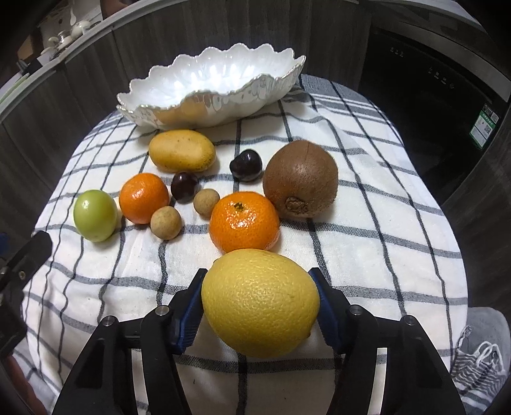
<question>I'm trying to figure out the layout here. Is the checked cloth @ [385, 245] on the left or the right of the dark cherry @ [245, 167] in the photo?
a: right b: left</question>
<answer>a</answer>
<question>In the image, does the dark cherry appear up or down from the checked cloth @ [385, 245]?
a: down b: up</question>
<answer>b</answer>
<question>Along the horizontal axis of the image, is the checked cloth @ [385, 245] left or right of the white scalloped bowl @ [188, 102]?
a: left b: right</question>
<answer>b</answer>
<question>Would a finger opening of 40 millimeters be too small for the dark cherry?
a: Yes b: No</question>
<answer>b</answer>
